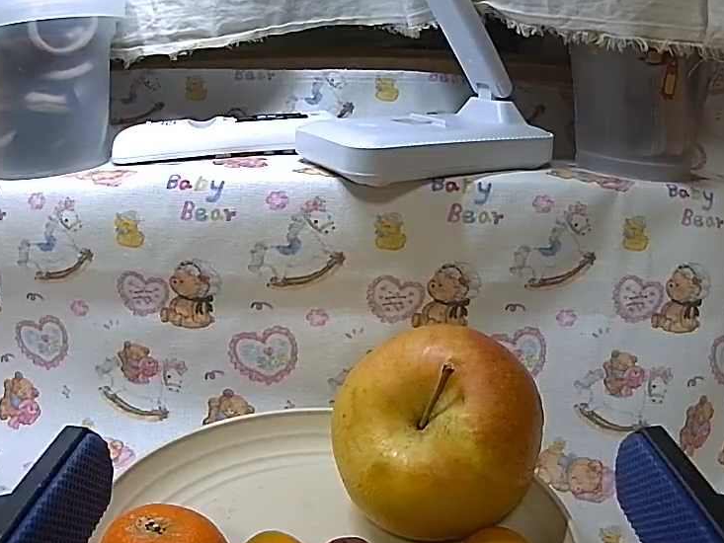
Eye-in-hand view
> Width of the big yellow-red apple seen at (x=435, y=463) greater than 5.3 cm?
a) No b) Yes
b) Yes
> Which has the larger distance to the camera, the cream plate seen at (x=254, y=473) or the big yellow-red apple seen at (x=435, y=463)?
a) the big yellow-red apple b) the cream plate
b) the cream plate
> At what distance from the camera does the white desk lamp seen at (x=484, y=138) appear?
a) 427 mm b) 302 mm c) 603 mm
b) 302 mm
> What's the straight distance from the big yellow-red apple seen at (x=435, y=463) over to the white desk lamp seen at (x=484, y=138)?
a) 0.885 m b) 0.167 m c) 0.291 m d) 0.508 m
b) 0.167 m
